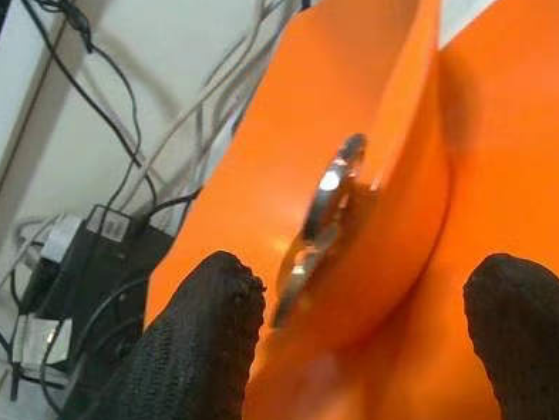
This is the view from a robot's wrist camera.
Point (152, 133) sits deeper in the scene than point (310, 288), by 45.4 centimeters.
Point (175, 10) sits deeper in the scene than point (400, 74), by 38.6 centimeters.
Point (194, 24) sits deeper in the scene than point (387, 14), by 30.8 centimeters.
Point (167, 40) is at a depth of 54.3 centimeters.
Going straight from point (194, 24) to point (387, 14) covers 34.2 centimeters.
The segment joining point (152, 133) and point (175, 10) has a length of 12.8 centimeters.
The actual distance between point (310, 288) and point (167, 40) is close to 44.7 centimeters.
